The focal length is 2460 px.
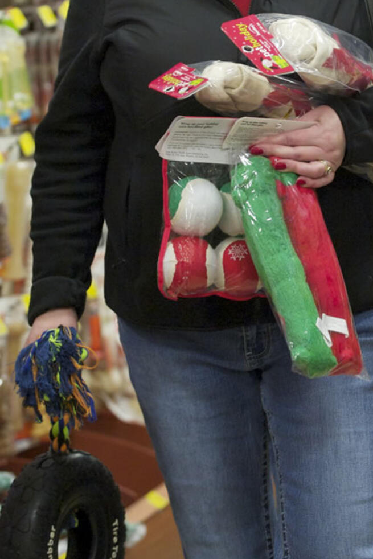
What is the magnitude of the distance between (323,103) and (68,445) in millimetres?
636

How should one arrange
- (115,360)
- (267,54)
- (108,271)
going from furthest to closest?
1. (115,360)
2. (108,271)
3. (267,54)

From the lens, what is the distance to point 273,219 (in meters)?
2.94

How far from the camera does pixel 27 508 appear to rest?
3.25 m

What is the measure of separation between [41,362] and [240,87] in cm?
49

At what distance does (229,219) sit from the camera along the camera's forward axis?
3.02 metres

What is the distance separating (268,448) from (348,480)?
0.31 metres

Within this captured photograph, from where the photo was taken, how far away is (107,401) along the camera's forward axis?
5.47m

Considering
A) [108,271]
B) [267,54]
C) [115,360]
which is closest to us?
[267,54]

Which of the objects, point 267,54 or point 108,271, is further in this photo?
point 108,271

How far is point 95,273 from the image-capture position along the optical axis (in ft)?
17.6

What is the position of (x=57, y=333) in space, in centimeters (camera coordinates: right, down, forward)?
(-17, 7, 318)

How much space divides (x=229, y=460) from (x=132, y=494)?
1.71m

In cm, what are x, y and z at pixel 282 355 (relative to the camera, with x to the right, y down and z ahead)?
(12, 10, 317)

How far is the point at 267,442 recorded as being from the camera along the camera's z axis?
11.1 ft

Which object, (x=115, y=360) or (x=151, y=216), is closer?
(x=151, y=216)

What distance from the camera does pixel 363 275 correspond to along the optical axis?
10.3 feet

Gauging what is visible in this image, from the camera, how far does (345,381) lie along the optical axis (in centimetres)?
311

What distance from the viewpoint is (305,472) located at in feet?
10.3

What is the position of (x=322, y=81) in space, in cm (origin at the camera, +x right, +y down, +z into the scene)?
(16, -24, 296)

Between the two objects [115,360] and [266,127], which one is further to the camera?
[115,360]

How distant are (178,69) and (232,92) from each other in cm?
8

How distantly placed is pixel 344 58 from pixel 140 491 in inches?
87.9
